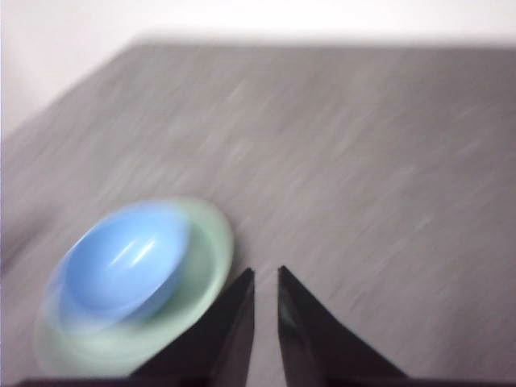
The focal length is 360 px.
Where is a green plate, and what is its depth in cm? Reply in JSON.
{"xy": [114, 351], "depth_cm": 37.2}
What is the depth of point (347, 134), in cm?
53.7
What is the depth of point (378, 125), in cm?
53.9
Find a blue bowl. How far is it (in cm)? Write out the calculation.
Position in the image: (118, 274)
Opposite edges: (66, 327), (181, 212)
Apparent span = √((181 - 66)² + (327 - 212)²) = 163 px
Real span ≈ 17.9 cm
Depth = focal length · real span / apparent span = 360 · 17.9 / 163 = 39.5 cm
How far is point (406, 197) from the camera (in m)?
0.435
